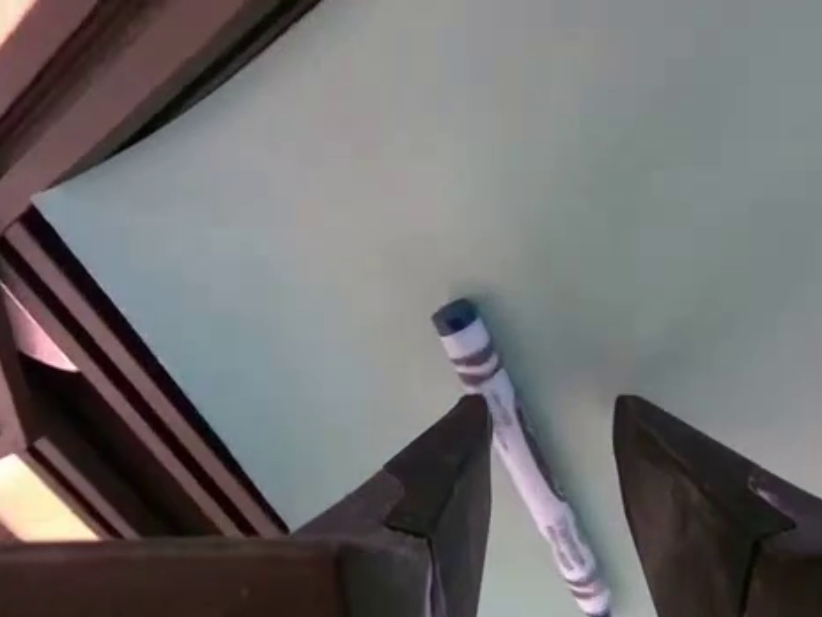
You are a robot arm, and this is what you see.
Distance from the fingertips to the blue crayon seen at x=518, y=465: 12 millimeters.
